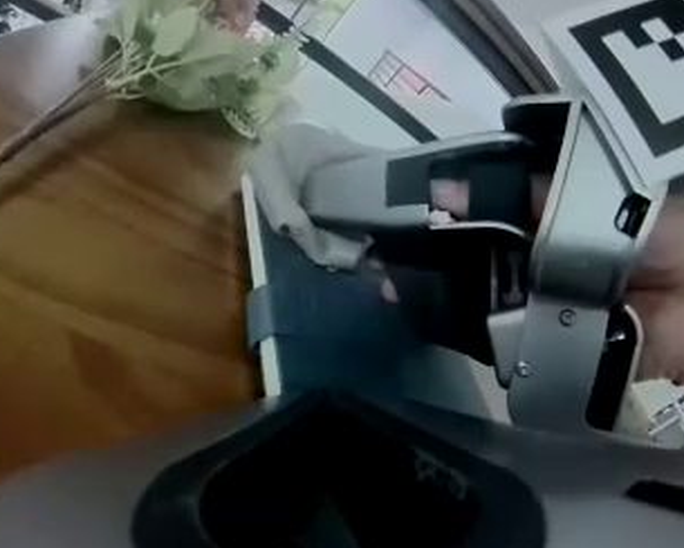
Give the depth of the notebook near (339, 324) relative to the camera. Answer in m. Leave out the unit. 0.149
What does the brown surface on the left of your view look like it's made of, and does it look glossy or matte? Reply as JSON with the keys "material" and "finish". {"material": "wood", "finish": "glossy"}
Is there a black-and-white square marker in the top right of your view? Yes, there is a black-and-white square marker in the top right.
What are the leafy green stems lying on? The brown wooden surface
